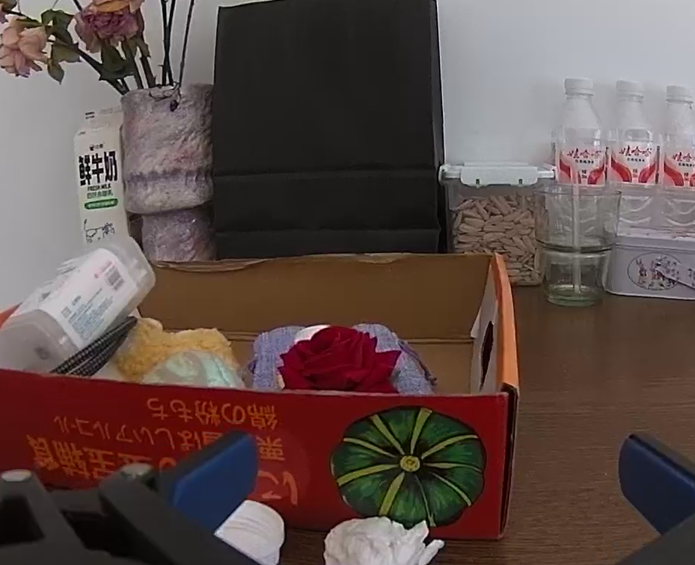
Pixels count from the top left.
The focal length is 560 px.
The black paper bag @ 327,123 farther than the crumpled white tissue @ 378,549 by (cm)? It's 38.2 centimetres farther away.
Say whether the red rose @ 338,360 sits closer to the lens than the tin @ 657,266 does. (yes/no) Yes
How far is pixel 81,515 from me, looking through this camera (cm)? 7.7 centimetres.
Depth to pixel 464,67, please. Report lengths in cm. 61.6 centimetres or so.
